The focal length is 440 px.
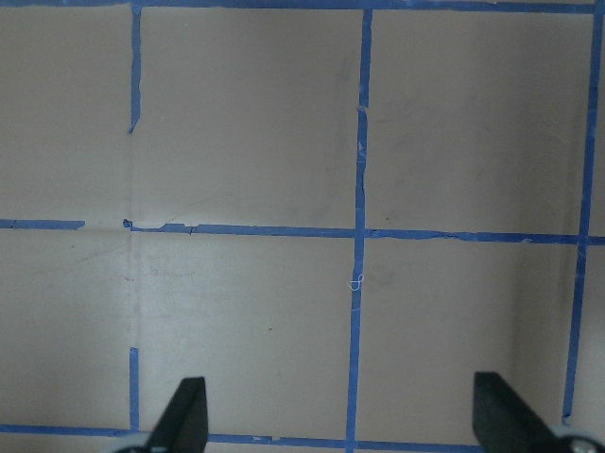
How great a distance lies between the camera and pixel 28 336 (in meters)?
0.495

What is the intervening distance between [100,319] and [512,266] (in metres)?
0.456

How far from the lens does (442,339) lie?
481 mm

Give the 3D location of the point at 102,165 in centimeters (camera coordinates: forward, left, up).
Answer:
(47.6, 21.9, 6.6)

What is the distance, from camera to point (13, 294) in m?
0.491

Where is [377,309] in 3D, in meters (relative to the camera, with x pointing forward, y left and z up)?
(0.481, -0.080, -0.090)

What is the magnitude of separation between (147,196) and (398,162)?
0.272 meters

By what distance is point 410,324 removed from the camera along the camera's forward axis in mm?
481

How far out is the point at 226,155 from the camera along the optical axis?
472 mm

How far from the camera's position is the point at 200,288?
1.590 feet

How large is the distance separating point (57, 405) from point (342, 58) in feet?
1.646

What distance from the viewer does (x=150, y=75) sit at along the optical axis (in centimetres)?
46.7

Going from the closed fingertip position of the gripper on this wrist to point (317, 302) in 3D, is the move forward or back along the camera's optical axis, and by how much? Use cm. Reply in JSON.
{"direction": "forward", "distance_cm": 32.2}

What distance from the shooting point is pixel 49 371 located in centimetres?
49.8

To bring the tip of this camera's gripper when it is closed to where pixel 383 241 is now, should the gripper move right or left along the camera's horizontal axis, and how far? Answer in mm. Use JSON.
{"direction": "right", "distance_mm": 73}

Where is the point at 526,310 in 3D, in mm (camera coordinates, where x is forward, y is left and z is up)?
(475, -240, -92)

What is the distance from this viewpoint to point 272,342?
487 mm

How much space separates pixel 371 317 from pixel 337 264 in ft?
0.230

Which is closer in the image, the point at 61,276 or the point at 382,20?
the point at 382,20

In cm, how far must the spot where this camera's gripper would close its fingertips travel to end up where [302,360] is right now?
34.0

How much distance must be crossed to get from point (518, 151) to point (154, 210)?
393 mm

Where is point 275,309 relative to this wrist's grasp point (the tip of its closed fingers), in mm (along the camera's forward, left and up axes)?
(324, 44, -33)

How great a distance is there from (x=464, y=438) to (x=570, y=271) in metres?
0.218

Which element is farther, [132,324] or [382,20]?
[132,324]
